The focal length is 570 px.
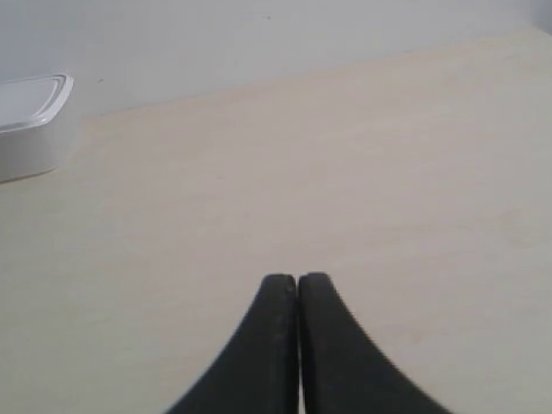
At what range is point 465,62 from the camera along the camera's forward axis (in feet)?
2.159

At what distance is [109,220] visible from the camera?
0.503 m

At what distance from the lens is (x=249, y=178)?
0.522 meters

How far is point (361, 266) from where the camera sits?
40.1 centimetres

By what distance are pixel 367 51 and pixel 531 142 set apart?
0.272m

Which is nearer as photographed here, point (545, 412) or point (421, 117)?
point (545, 412)

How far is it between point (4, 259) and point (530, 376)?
0.396 meters

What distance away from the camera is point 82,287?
17.06 inches

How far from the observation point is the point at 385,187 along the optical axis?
474 mm

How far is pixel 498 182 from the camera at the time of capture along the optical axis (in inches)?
17.95

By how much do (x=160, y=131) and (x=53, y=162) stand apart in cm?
11.5

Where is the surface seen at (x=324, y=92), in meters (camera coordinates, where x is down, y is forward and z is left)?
(-0.133, 0.653, -0.056)

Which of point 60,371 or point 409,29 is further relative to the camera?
point 409,29

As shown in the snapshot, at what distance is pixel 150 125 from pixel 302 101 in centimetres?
17.7

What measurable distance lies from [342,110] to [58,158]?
30.7 cm

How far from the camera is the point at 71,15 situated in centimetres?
63.8

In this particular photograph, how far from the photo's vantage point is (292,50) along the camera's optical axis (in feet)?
2.268

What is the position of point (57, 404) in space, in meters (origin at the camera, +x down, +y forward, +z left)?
(0.113, 0.349, 0.126)

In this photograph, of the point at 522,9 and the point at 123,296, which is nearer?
the point at 123,296

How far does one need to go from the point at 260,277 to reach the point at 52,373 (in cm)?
14.3

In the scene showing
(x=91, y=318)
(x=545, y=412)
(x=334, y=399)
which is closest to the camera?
(x=334, y=399)

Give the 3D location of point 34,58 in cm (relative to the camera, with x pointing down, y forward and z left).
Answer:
(-17.3, 66.4, 28.1)

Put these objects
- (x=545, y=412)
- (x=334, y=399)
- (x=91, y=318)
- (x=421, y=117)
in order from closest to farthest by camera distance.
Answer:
(x=334, y=399)
(x=545, y=412)
(x=91, y=318)
(x=421, y=117)
